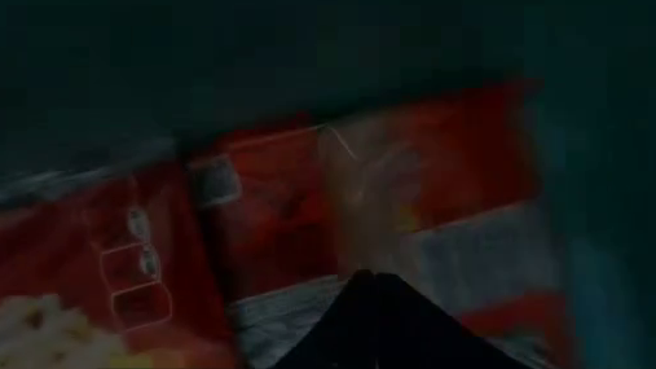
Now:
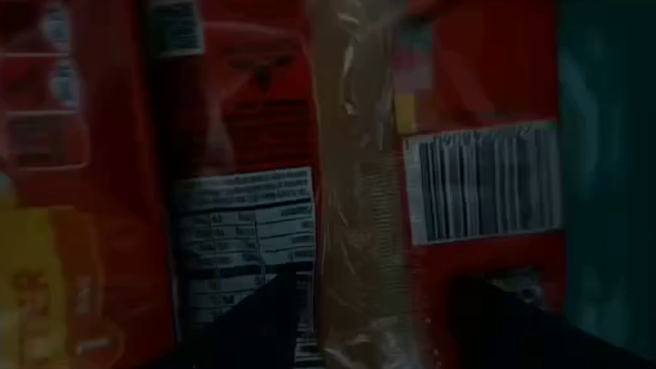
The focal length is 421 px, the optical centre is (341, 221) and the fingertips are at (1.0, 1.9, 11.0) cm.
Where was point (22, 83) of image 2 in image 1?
[122, 270]
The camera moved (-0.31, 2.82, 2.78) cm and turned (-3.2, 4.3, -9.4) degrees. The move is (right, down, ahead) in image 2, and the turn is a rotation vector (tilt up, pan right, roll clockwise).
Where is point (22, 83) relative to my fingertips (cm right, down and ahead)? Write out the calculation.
Same point in image 1: (122, 270)
Lens distortion: small
With the camera's turn undone = (122, 270) rotated by (3.2, -4.3, 9.4) degrees = (77, 208)
Disparity in y = 208 - 83 = 125 px
Pixels from centre = 208 - 221 = -13 px
Depth = (focal length * move down - pixels from centre * move ahead) / disparity = (421 * 2.82 - (-13) * 2.78) / 125 = (1187.22 - (-36.14)) / 125 = 1223.36 / 125 = 9.8 cm
Right of the camera ~ -7.6 cm
Down from the camera ~ -3.3 cm
From the fingertips = (right, down, depth) - fingertips = (-7.6, -3.3, 9.8) - (1.0, 1.9, 11.0) = (-8.6, -5.2, -1.2) cm
Between the fingers? no
